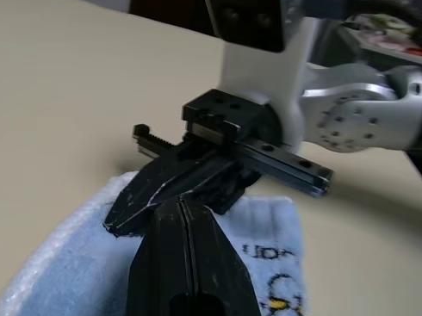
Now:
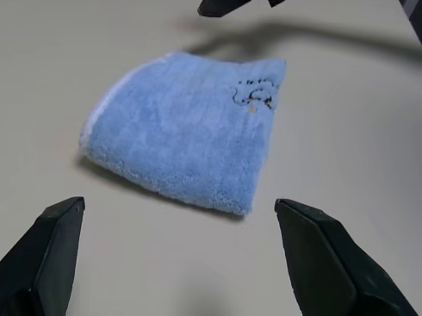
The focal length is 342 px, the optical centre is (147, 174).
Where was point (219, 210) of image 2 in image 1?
out of view
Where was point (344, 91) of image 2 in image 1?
[358, 254]
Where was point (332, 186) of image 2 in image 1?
out of view
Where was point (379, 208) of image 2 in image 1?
out of view
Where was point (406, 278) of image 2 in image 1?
out of view
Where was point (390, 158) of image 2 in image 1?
out of view
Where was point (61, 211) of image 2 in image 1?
on the gripper
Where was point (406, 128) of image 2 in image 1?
out of view
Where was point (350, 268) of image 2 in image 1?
on the gripper
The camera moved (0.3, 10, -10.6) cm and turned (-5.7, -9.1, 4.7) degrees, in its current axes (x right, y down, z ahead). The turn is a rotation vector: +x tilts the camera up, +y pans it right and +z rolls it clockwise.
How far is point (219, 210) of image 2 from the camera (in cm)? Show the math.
Match in image 1: out of view, so can't triangulate
Depth ≈ 21.6 cm
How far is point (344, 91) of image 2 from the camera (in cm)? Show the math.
Match in image 1: (358, 254)
Lens distortion: small
Corrected for the turn = (358, 254) rotated by (5.7, 9.1, -4.7) degrees = (443, 205)
Shift in y = 205 − 91 = 114 px
Pixels from centre = 205 − 174 = 31 px
Depth = (focal length × move down − pixels from centre × move ahead) ÷ shift = (342 × 10 − 31 × (-10.6)) ÷ 114 = (3420 − (-328.6)) ÷ 114 = 3748.6 ÷ 114 = 32.9 cm
